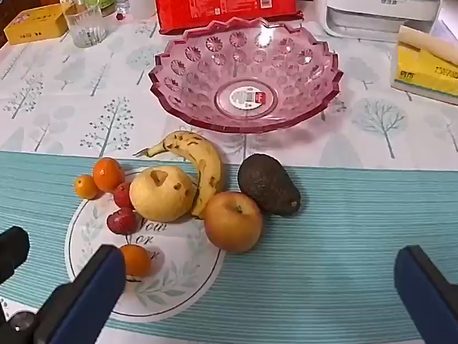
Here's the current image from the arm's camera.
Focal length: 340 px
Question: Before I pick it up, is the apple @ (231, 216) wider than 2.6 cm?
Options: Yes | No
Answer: Yes

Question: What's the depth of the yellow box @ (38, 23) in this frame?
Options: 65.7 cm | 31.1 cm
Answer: 65.7 cm

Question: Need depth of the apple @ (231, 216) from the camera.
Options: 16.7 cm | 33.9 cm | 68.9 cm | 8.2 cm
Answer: 33.9 cm

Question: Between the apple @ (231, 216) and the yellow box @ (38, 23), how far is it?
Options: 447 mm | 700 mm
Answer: 700 mm

